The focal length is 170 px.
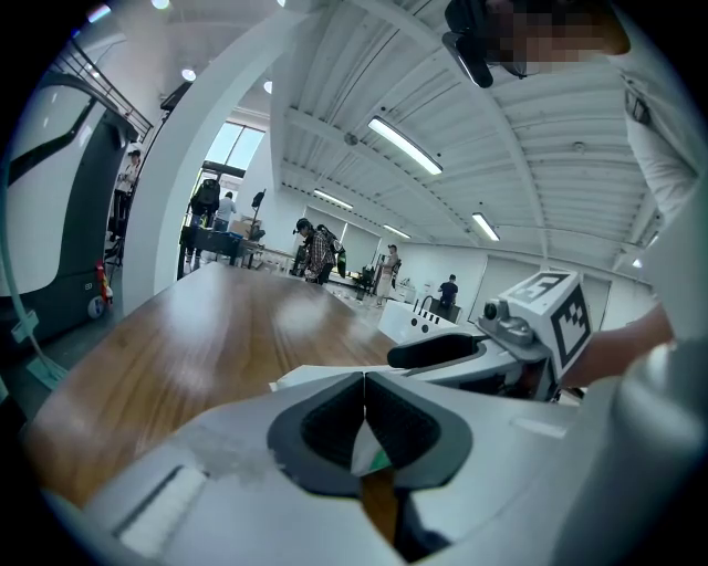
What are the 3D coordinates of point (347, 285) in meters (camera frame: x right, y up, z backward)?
(-0.314, -0.015, -5.141)

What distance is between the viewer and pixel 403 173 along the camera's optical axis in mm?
2596

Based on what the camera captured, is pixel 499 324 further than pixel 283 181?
No

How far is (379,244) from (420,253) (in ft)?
4.487

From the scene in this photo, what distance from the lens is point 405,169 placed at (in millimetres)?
2575

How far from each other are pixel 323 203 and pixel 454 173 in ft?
13.473

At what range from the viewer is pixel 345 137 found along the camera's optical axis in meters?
1.771

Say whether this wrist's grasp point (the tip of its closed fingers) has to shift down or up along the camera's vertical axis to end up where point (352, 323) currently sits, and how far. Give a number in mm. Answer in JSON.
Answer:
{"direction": "down", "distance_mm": 66}

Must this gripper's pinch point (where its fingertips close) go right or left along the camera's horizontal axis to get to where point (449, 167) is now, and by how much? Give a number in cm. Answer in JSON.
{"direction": "right", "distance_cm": 142.2}

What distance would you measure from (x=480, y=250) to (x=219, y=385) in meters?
5.360

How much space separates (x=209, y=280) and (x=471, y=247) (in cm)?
536.4

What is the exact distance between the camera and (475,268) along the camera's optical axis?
4.058 metres

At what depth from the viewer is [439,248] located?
4.758 metres

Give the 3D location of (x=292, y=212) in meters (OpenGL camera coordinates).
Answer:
(-2.203, 2.449, -5.147)

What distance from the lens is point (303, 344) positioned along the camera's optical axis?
1.008 ft

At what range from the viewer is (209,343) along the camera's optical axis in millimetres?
200

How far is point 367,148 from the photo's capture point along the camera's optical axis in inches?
88.27

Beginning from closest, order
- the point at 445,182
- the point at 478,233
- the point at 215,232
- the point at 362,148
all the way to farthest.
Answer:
the point at 215,232 < the point at 362,148 < the point at 445,182 < the point at 478,233

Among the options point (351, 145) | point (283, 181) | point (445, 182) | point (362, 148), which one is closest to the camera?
point (351, 145)

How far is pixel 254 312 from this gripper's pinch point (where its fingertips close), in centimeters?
35.7

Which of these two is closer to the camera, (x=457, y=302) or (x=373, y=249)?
(x=457, y=302)

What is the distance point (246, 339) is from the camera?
0.820 ft

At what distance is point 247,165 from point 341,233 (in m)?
4.258

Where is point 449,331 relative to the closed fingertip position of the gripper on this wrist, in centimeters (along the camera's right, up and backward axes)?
(10.1, -0.1, -7.1)

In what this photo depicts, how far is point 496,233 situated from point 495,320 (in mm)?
4054

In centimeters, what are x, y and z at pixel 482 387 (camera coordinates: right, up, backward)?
(9.5, -7.8, -9.8)

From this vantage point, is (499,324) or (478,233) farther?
(478,233)
